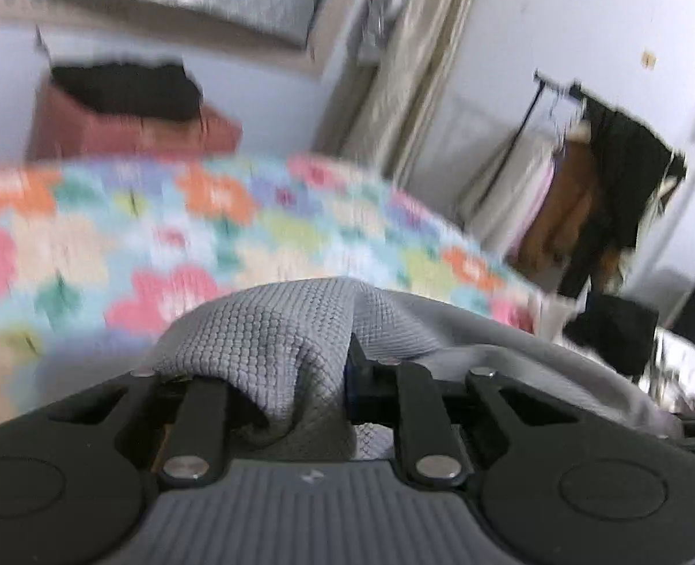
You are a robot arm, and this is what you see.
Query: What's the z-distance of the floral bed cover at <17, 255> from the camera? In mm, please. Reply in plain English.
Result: The camera is separated from the floral bed cover at <17, 255> by 399 mm.
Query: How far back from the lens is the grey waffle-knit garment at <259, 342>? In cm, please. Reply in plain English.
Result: Along the camera's viewing axis, the grey waffle-knit garment at <259, 342> is 9.9 cm out.
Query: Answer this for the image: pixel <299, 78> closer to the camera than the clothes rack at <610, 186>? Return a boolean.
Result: false
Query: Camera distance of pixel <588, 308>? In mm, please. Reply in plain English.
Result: In camera coordinates, pixel <588, 308> has a depth of 681 mm.
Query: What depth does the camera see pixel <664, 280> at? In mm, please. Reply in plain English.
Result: The depth of pixel <664, 280> is 1276 mm.
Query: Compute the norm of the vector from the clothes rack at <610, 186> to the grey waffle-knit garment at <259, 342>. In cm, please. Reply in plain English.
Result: The segment joining the clothes rack at <610, 186> and the grey waffle-knit garment at <259, 342> has a length of 126.3 cm.
